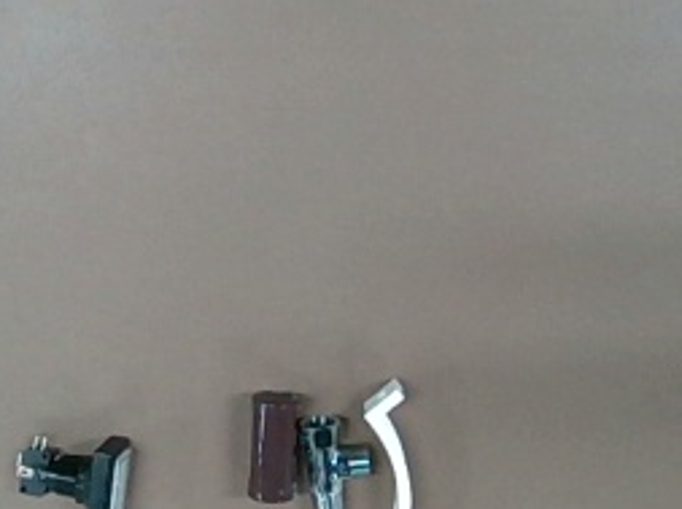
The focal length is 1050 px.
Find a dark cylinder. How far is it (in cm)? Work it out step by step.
Location: (273, 408)
Edge pixels: (272, 502), (276, 392)
Size in the image = √((276 − 272)² + (502 − 392)²) = 110 px
Real size ≈ 6.4 cm
Depth = focal length × real size ÷ size in the image = 1050 × 6.4 ÷ 110 = 61.1 cm
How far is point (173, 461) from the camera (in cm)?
63.2
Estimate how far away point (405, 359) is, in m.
0.628
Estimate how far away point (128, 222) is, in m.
0.615
